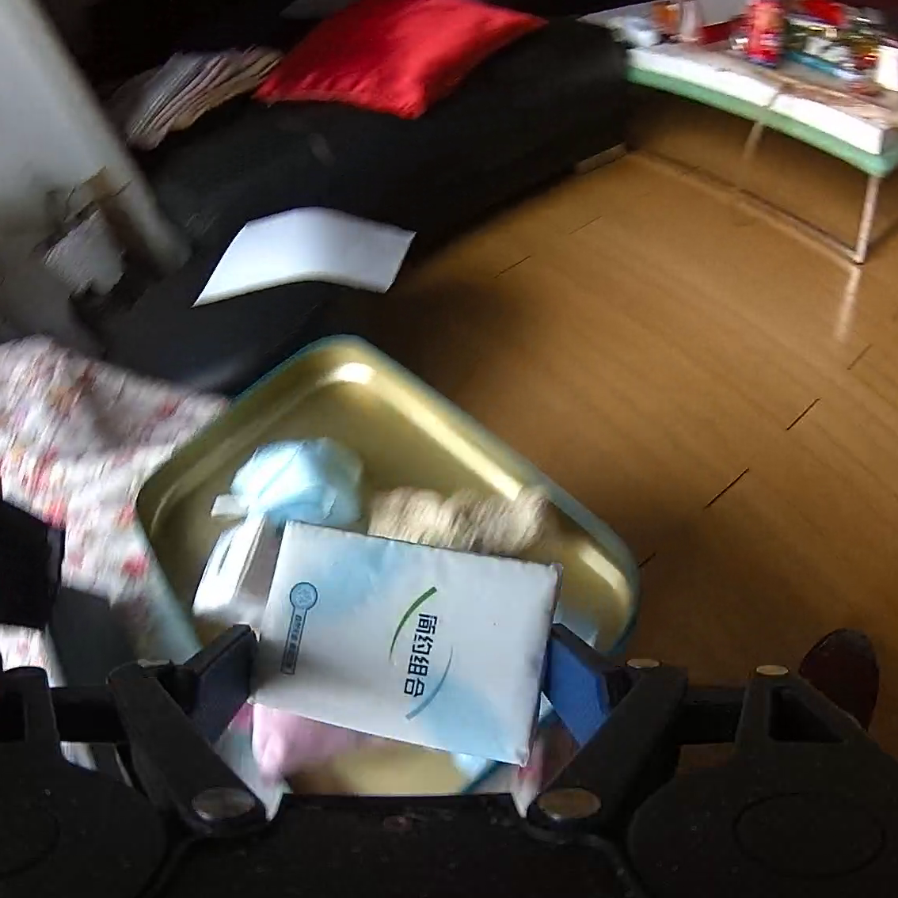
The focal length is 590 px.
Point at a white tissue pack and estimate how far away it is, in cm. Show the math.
Position in the image: (386, 638)
Opposite edges: (262, 618), (543, 666)
Size in pixels = sqrt((543 - 262)**2 + (666 - 618)**2) = 285 px
Physical size ~ 6.4 cm
Depth = focal length * physical size / size in pixels = 590 * 6.4 / 285 = 13.2 cm
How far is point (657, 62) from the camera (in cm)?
86.2
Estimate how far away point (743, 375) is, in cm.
72.0
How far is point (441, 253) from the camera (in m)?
1.054
